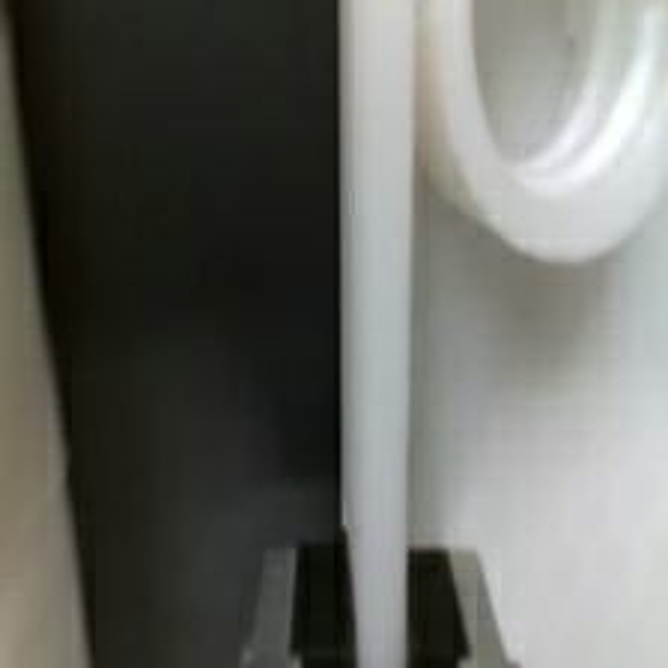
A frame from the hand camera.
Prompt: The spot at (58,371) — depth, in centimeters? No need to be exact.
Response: 10

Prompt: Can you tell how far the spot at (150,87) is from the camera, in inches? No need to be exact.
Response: 4

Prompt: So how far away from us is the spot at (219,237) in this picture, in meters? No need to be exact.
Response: 0.09

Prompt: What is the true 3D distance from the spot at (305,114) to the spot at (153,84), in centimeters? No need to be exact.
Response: 3

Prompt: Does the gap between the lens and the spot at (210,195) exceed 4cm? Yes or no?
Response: Yes

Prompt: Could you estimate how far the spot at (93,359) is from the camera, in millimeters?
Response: 98

